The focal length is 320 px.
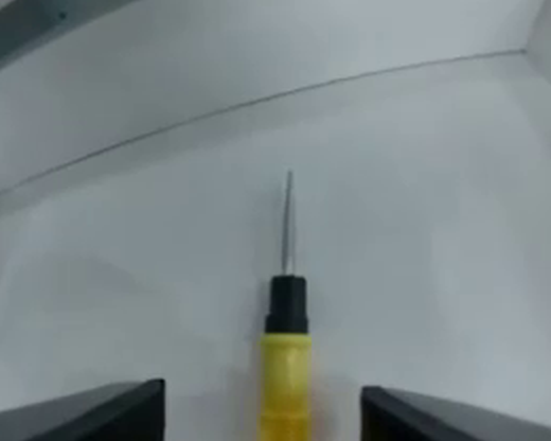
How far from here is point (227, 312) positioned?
0.135 m

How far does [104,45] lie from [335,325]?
0.166m

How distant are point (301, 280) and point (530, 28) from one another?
218 millimetres

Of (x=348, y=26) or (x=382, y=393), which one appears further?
(x=348, y=26)

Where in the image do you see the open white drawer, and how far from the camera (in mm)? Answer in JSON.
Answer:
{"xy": [490, 217], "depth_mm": 134}

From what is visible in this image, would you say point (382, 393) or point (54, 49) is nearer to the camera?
point (382, 393)

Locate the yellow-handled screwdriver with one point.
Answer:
(282, 416)

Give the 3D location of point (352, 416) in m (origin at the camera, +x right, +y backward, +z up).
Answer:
(0.031, -0.111, -0.076)

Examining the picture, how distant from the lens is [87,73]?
0.140 meters

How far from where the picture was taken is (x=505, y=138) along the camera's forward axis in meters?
0.150

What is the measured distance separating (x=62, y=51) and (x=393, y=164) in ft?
0.562

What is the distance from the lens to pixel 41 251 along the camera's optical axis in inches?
6.46

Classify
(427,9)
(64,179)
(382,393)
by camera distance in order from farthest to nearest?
(64,179) → (427,9) → (382,393)

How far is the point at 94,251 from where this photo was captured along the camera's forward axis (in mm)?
158

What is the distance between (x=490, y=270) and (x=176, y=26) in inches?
7.06

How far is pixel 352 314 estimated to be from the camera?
0.127 m

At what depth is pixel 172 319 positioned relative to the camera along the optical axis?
137 millimetres

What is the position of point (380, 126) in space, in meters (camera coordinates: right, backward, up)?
(0.056, -0.164, 0.050)

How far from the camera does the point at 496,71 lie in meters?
0.170
